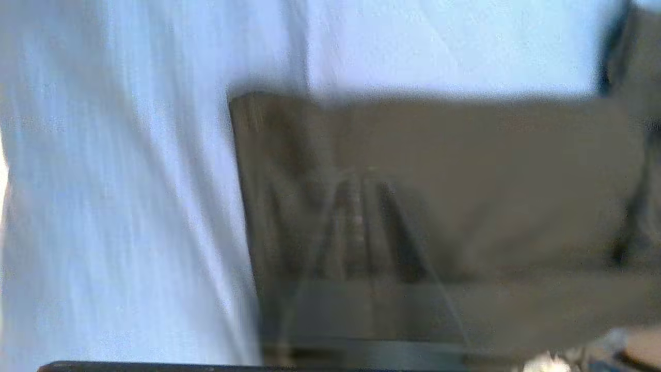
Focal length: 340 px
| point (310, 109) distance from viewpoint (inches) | 10.0 |
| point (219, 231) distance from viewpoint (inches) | 9.3 |
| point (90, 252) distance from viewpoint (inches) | 8.2 |
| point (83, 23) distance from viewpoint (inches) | 8.1 |
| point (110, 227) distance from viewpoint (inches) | 8.4 |
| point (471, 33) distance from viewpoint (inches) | 12.4 |
